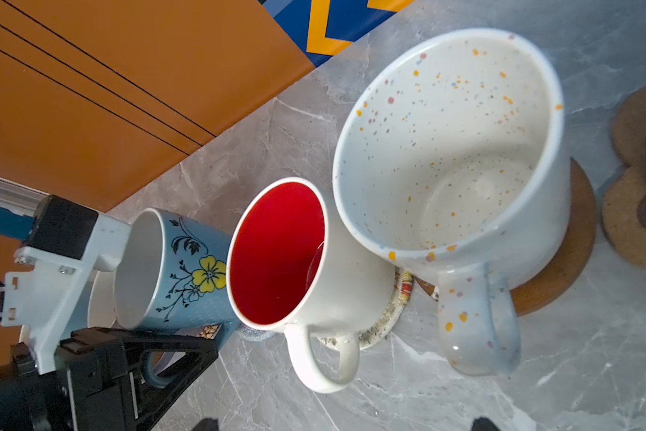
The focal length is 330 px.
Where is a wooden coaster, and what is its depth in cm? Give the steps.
Pixel: (555, 279)
Opposite edges: (533, 311), (590, 185)
Size in pixels = √((590 - 533)² + (311 - 185)²) = 138 px
Physical size ≈ 7.0 cm
Distance from the camera = focal length × physical size / size in pixels = 330 × 7.0 / 138 = 16.7 cm
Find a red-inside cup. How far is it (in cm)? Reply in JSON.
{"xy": [277, 242], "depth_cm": 23.4}
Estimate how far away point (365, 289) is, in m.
0.197
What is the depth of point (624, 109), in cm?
17.8
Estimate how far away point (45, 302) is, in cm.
18.8
